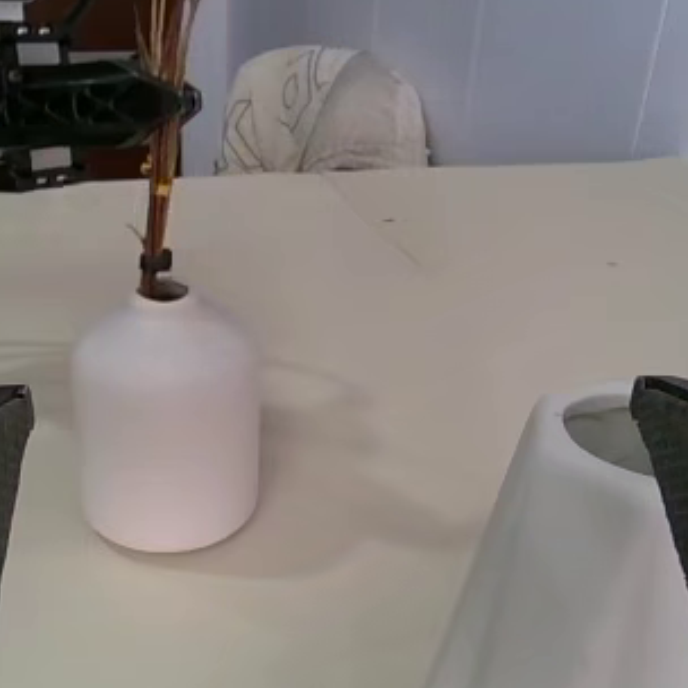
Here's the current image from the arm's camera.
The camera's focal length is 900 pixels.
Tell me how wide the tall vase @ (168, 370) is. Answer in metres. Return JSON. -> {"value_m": 0.072}
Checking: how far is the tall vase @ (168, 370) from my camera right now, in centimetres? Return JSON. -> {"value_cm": 33.2}
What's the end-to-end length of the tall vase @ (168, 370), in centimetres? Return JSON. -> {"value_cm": 10.1}
